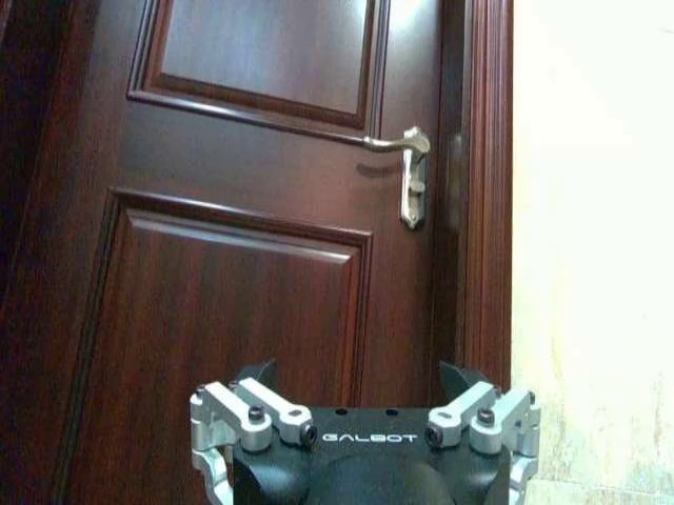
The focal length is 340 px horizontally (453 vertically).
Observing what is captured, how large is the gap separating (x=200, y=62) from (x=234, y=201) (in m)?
0.207

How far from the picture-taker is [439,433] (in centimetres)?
12.9

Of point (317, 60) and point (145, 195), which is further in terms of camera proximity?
point (317, 60)

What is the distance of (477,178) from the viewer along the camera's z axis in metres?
0.536

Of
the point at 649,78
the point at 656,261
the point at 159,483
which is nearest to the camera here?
the point at 159,483

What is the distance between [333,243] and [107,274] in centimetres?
36.8

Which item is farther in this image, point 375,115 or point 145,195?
point 375,115

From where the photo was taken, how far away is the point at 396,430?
13.4 centimetres

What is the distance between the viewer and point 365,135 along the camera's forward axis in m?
0.642

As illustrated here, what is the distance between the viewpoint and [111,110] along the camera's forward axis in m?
0.584

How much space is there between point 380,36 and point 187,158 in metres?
0.406

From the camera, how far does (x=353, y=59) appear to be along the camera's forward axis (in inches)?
26.11

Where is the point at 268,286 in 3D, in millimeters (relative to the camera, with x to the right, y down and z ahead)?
(-127, 39, 581)

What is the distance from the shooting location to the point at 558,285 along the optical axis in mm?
538

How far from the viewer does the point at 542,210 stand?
0.554 meters

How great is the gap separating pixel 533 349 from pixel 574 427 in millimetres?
103

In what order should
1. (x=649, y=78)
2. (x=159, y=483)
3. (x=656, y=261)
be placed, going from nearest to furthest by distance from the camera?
(x=159, y=483) < (x=656, y=261) < (x=649, y=78)

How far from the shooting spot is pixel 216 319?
564 mm

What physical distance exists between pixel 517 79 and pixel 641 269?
1.017 feet

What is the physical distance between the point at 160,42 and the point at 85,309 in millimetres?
369

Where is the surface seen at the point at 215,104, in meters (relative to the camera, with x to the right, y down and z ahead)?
(-0.229, -0.203, 0.612)

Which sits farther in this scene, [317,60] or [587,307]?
[317,60]

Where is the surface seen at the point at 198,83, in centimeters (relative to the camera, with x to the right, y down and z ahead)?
(-26.0, -23.2, 61.3)
